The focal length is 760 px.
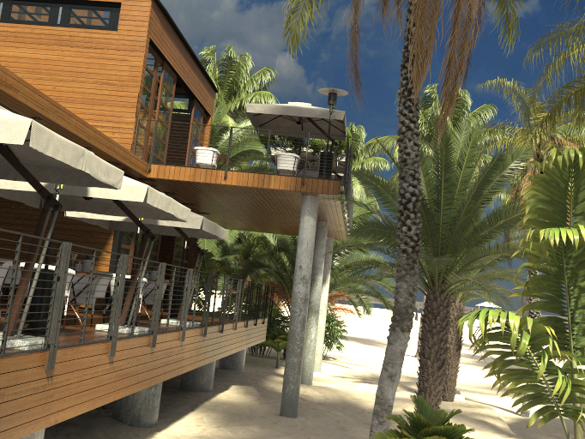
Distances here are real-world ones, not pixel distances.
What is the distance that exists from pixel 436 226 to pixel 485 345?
7.78 meters

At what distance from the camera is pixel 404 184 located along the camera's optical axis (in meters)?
13.1

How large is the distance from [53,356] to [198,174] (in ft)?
32.8

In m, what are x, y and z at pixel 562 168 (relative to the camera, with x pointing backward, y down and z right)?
(-6.23, -0.42, 2.21)

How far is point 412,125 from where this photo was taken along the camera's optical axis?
13.1 metres

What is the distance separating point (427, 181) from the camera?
48.6 feet

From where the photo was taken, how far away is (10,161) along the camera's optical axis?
7.17 metres

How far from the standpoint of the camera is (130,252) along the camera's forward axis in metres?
17.9

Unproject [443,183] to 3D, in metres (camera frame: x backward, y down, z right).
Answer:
(-14.19, -0.68, 2.81)

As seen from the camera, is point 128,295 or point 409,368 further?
point 409,368

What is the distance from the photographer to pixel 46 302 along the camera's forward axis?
28.1 ft

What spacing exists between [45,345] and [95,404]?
1709mm

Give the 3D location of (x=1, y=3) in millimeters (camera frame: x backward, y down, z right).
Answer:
(-17485, -5026, -6755)

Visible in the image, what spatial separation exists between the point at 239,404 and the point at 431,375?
4822 millimetres

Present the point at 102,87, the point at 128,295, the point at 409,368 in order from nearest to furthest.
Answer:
the point at 128,295 → the point at 102,87 → the point at 409,368

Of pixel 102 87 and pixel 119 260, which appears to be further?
pixel 102 87

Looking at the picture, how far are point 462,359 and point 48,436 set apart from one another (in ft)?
122

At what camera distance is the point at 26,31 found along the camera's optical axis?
17.2 meters

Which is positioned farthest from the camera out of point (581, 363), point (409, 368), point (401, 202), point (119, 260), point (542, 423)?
point (409, 368)

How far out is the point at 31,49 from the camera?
17100mm

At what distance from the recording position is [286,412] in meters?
16.4

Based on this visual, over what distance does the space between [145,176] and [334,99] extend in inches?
179
